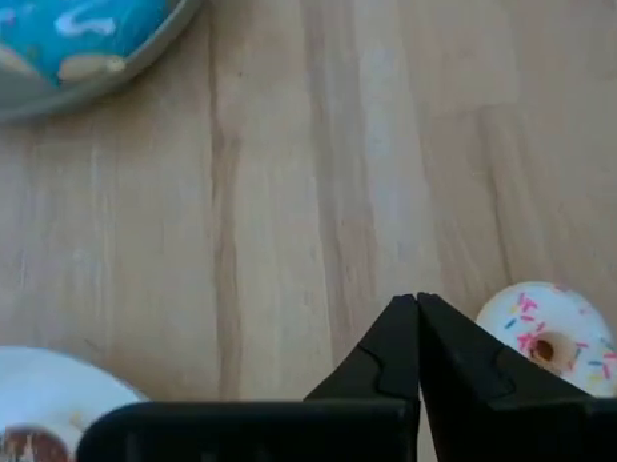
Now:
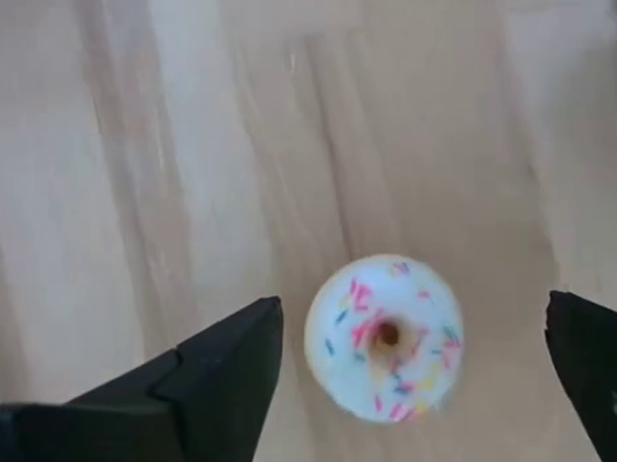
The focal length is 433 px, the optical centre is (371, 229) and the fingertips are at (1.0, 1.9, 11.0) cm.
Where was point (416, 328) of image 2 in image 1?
[574, 343]
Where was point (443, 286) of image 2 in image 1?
[597, 312]
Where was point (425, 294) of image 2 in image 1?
[586, 312]
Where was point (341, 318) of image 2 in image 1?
[510, 325]
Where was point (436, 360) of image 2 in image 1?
[595, 371]
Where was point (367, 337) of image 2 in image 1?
[529, 346]
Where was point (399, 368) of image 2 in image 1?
[559, 375]
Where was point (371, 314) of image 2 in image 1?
[534, 327]
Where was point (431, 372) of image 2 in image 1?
[589, 382]
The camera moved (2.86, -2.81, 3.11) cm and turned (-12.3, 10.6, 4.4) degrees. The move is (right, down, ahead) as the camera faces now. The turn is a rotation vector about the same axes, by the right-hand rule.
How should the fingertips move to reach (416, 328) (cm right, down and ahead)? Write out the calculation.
Match in image 1: (574, 343)
Lens distortion: small
With the camera's turn undone = (574, 343) rotated by (12.3, -10.6, -4.4) degrees = (483, 232)
Disparity in y = 232 - 328 = -96 px
Pixels from centre = 232 - 229 = 3 px
Depth = (focal length * move down - pixels from centre * move ahead) / disparity = (433 * (-2.81) - 3 * 3.11) / (-96) = (-1216.73 - 9.33) / (-96) = -1226.06 / (-96) = 12.8 cm
Right of the camera = (x - centre x) * depth / focal length = (416 - 371) * 12.8 / 433 = 1.3 cm
Down from the camera = (y - centre y) * depth / focal length = (328 - 229) * 12.8 / 433 = 2.9 cm
From the fingertips = (right, down, depth) - fingertips = (1.3, 2.9, 12.8) - (1.0, 1.9, 11.0) = (0.3, 1.0, 1.8) cm
Is that point where the fingertips would close? maybe
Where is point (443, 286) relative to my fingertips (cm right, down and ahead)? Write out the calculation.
Match in image 1: (597, 312)
Lens distortion: small
With the camera's turn undone = (597, 312) rotated by (12.3, -10.6, -4.4) degrees = (502, 202)
Disparity in y = 202 - 286 = -84 px
Pixels from centre = 202 - 229 = -27 px
Depth = (focal length * move down - pixels from centre * move ahead) / disparity = (433 * (-2.81) - (-27) * 3.11) / (-84) = (-1216.73 - (-83.97)) / (-84) = -1132.76 / (-84) = 13.5 cm
Right of the camera = (x - centre x) * depth / focal length = (443 - 371) * 13.5 / 433 = 2.2 cm
Down from the camera = (y - centre y) * depth / focal length = (286 - 229) * 13.5 / 433 = 1.8 cm
From the fingertips = (right, down, depth) - fingertips = (2.2, 1.8, 13.5) - (1.0, 1.9, 11.0) = (1.2, -0.1, 2.5) cm
Is that point where the fingertips would close? no
